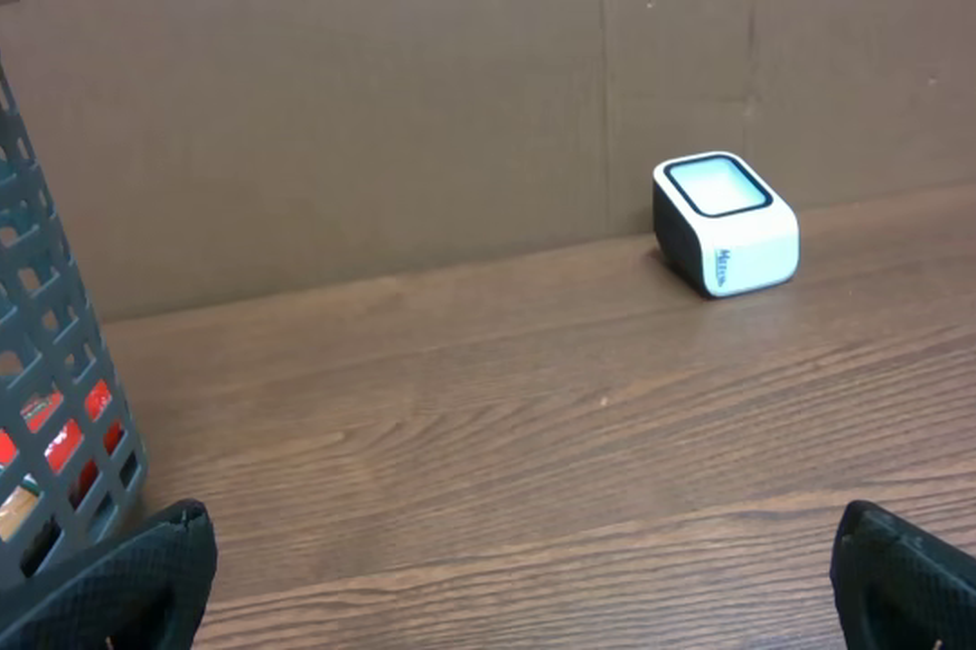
Input: How far forward must the end effector still travel before its fingertips come level with the grey basket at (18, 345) in metres?
Output: 0.135
Input: Left/right offset of the grey basket with respect to the end effector in metres? Count right as positive.
Output: -0.199
